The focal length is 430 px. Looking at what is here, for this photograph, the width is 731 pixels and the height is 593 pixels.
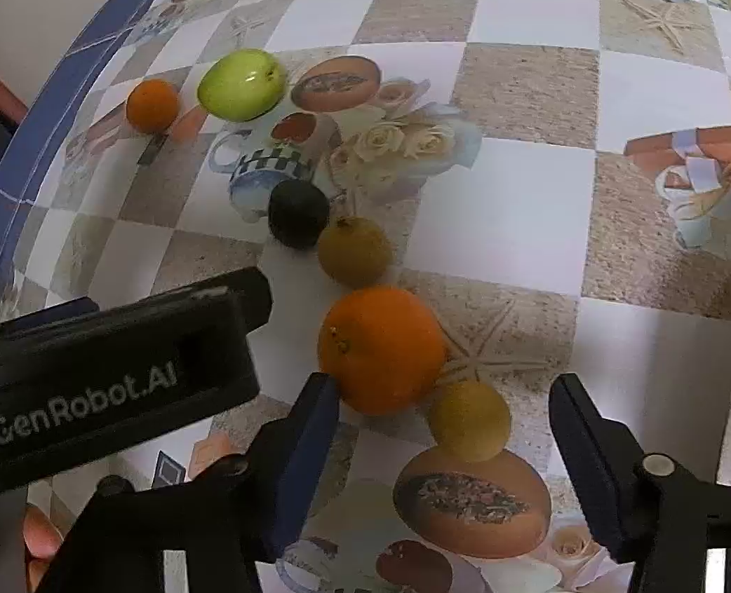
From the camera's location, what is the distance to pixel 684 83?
0.138 meters

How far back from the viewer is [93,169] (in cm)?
28.5

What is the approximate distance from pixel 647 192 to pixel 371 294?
111 mm

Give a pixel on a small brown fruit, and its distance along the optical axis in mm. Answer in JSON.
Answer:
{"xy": [469, 419], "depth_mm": 119}

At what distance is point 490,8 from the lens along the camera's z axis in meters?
0.188

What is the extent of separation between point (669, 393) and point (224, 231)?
0.204m

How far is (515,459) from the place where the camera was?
0.130m

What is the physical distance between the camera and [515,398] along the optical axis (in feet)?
0.444

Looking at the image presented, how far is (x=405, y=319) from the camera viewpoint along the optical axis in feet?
0.425

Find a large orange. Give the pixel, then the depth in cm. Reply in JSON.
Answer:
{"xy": [383, 349], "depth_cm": 12.6}

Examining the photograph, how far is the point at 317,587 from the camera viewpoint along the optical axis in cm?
13.8

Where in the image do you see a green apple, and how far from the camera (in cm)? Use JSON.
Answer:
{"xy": [241, 85], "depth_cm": 19.6}

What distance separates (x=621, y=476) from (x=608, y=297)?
82mm

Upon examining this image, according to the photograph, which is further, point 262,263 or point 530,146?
point 262,263

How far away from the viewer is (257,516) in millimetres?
71

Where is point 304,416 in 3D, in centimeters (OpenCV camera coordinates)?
(-1.5, 2.8, 9.9)

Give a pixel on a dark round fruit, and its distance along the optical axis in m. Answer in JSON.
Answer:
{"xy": [299, 212], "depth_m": 0.167}

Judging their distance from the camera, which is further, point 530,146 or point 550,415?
point 530,146

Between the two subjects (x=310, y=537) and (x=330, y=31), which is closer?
(x=310, y=537)

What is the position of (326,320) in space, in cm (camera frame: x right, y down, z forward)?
(-1.3, 0.8, 13.8)

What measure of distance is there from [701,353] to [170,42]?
42.7cm
